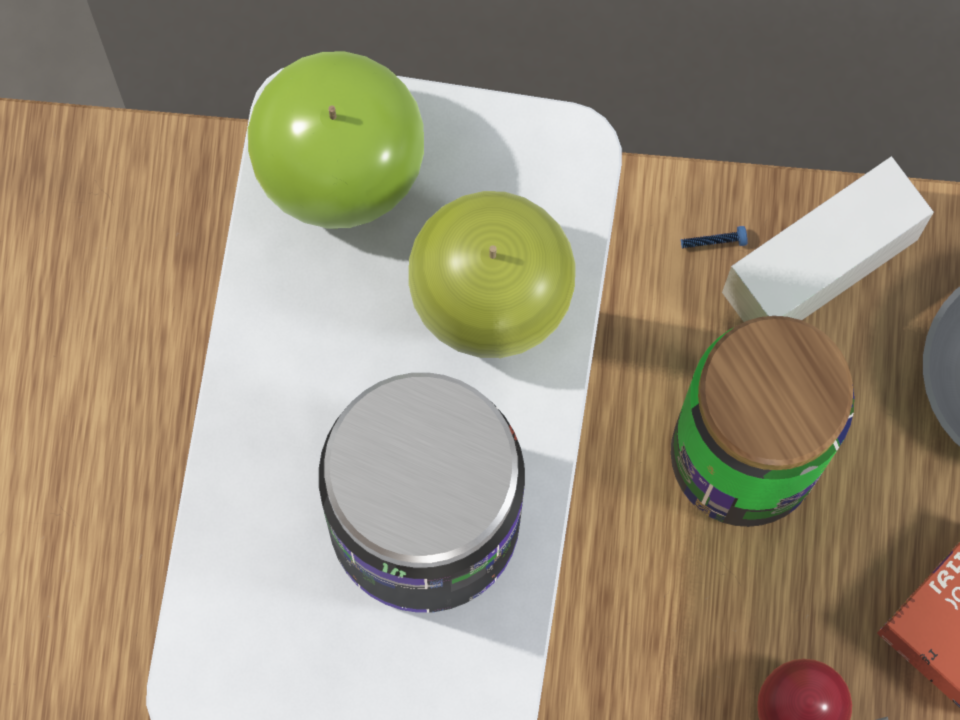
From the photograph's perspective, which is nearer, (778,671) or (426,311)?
(426,311)

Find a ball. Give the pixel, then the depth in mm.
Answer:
(804, 693), 1382 mm

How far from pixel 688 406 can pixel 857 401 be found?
151 mm

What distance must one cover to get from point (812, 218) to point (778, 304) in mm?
44

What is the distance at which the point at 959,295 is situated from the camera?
4.717 ft

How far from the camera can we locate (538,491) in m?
1.170

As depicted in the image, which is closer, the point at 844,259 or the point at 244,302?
the point at 244,302

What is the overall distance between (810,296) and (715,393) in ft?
0.427

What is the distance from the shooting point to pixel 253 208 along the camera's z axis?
46.97 inches

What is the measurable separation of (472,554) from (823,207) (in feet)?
1.350

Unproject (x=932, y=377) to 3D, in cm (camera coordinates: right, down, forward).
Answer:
(21.0, 0.8, 143.4)

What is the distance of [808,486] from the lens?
1.371 meters

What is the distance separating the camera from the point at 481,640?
1.158 m

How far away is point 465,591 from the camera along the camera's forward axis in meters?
1.123

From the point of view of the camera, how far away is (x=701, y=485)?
1.387 metres

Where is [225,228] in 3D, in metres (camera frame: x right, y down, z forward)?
(-0.121, -0.063, 1.469)

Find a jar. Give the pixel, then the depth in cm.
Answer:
(761,420), 129.8 cm

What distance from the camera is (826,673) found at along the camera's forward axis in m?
1.390

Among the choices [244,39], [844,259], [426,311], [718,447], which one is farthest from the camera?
[244,39]
